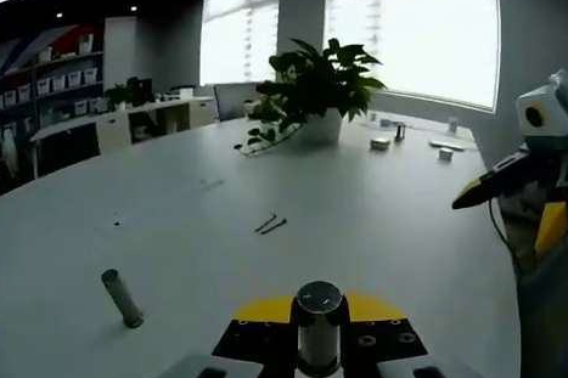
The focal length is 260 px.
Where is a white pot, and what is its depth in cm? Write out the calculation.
Position in the image: (320, 130)
Endpoints: (303, 127), (339, 127)
Apparent size = 339 - 303 = 36 px
Real size ≈ 12.1 cm
Depth = focal length * real size / apparent size = 260 * 12.1 / 36 = 87.4 cm
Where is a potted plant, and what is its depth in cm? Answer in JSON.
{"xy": [320, 88], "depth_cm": 75.5}
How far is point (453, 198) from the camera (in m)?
0.51
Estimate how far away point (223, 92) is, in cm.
152.7
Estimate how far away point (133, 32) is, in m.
3.54
